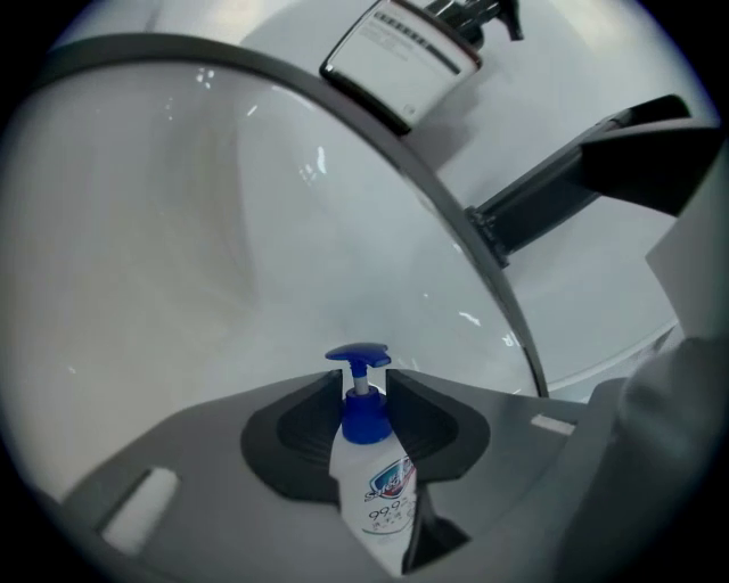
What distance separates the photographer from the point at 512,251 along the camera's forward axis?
0.10m

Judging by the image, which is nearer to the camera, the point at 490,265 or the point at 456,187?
the point at 490,265

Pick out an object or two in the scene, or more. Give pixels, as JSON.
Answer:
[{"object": "black faucet", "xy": [571, 187]}, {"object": "sink", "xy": [171, 252]}]

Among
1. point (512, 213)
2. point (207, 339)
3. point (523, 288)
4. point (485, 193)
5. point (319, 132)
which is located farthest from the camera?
point (523, 288)

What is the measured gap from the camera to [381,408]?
0.290 feet

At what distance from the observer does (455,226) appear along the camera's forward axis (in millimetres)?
86

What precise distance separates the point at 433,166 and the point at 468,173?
0.04 m

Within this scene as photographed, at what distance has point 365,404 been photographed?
0.09m

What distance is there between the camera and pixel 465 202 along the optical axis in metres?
0.15

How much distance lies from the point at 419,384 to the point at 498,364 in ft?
0.40

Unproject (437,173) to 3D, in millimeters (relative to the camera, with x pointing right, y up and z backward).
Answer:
(73, 117, -145)

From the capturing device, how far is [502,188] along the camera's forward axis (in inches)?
5.15

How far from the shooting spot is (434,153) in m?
0.13

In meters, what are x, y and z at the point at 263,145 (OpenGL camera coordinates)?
(-0.053, 0.077, -0.067)

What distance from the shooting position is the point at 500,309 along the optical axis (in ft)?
0.35

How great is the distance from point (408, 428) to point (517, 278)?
0.751 feet

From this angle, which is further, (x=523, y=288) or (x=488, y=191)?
(x=523, y=288)

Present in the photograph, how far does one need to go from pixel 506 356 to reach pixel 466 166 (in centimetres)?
18.8
